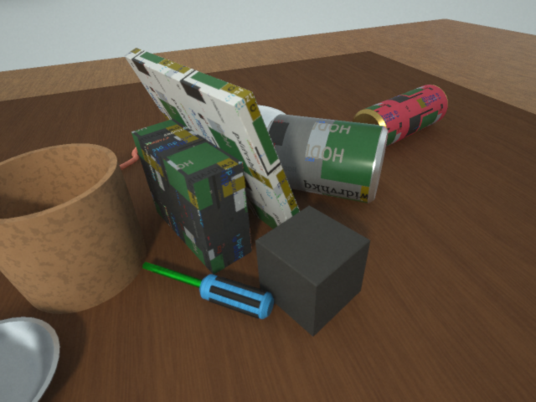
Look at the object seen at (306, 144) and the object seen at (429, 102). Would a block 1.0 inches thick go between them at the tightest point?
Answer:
yes
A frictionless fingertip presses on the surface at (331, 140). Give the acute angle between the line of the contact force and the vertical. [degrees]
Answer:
35
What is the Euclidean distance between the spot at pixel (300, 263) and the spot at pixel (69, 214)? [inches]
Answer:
5.6
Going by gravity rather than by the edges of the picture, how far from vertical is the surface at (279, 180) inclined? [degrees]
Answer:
0
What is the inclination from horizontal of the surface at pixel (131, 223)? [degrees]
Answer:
89
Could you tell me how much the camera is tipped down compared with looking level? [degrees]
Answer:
37
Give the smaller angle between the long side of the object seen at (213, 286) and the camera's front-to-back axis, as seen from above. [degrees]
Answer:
65
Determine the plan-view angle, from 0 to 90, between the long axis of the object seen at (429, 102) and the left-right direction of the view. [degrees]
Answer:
37
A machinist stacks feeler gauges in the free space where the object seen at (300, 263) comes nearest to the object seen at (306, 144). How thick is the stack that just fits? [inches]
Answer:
2.4
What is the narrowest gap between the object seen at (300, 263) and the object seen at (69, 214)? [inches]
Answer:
3.9
